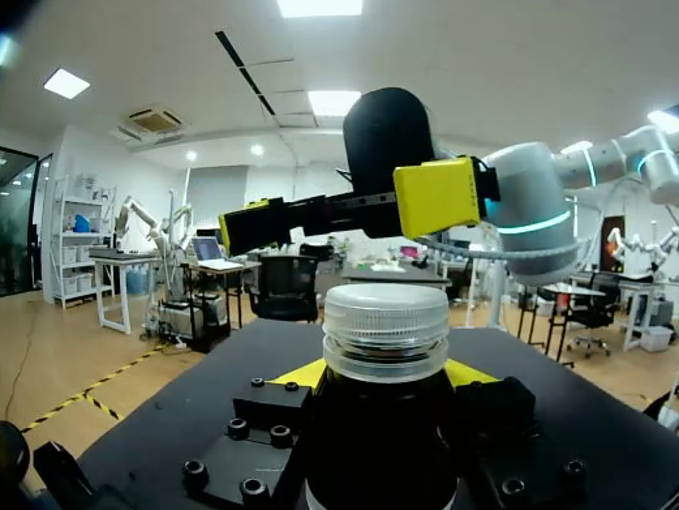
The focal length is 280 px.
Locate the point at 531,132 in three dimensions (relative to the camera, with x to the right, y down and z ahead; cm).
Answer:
(232.3, -154.9, 257.3)

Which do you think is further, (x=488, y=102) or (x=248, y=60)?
(x=488, y=102)

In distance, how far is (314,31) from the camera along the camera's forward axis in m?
1.487

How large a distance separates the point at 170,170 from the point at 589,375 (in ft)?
22.962

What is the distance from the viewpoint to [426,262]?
4.331m

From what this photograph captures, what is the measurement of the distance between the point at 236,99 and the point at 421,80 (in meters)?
1.896

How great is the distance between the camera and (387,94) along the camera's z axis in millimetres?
191

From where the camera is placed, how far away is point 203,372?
0.385 meters

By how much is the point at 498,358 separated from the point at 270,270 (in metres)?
1.751

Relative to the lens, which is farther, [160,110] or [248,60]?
[160,110]

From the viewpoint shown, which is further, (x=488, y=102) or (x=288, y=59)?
(x=488, y=102)

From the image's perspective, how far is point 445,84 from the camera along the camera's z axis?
2040mm

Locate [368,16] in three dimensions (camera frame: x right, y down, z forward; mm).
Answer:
(118, -1557, 1298)

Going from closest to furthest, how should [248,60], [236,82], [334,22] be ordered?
[334,22] → [248,60] → [236,82]

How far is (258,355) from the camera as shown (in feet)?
1.557

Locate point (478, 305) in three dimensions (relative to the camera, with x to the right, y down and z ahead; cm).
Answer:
(229.5, 86.3, 412.4)

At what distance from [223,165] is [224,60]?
3136mm

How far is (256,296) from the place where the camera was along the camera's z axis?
2197 mm

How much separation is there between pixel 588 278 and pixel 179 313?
454.8 centimetres

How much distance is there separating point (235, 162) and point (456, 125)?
369.4 cm

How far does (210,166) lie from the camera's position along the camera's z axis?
4.709 m

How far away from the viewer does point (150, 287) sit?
2.971m

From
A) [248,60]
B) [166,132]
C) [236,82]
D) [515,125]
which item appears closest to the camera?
[248,60]
